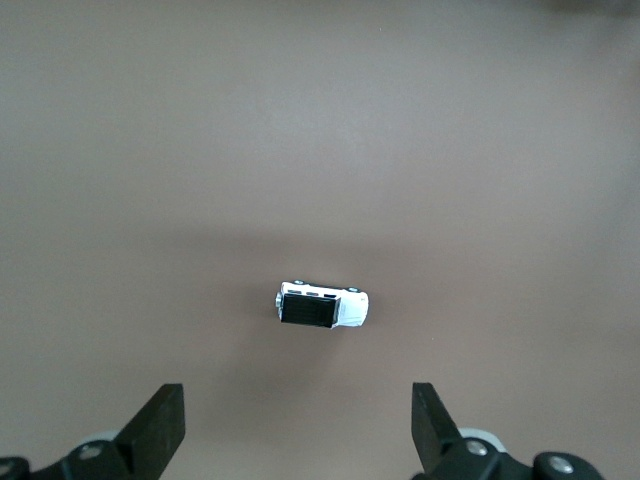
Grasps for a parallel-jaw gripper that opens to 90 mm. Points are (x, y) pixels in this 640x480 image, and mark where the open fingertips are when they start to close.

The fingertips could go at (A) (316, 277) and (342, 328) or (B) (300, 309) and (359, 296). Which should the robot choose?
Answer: A

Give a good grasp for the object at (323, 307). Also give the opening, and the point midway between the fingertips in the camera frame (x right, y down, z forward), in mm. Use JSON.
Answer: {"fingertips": [[319, 329], [330, 277]], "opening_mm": 75, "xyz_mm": [2, 80, 525]}

